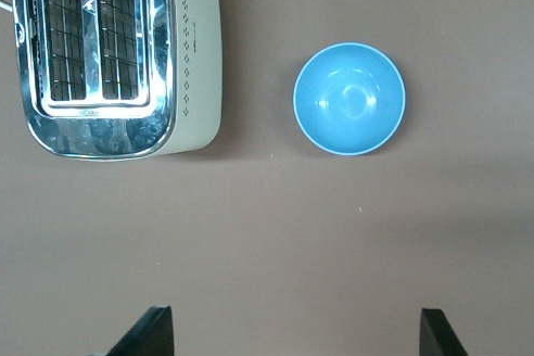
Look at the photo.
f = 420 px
Q1. Am I supposed to move up or down in my camera frame to point at the toaster? Reply in plain English.
A1. Nudge it up.

Q2. Is the blue bowl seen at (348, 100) to the gripper's left or to its right? Reply in plain English.
A2. Confirmed: right.

Q3. Should the end effector go left or right so it's aligned with the toaster? Reply in plain English.
A3. left

Q4. Robot self-check: advance 29 inches in gripper direction; still short of the blue bowl? (Y/N)
A4. N

